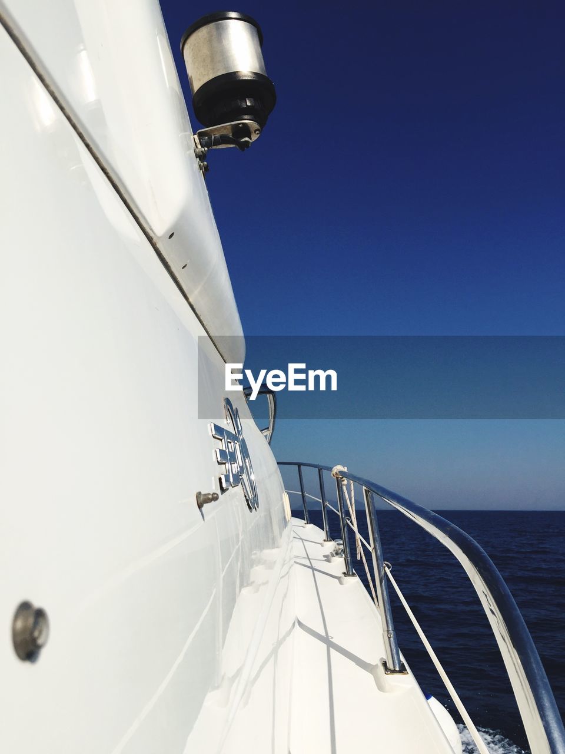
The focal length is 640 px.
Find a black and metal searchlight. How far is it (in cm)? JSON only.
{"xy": [228, 80], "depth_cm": 131.3}
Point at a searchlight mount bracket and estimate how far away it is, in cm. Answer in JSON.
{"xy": [225, 139], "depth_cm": 132.0}
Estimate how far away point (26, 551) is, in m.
0.556
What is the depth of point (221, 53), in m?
1.305
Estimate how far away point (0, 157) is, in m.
0.608
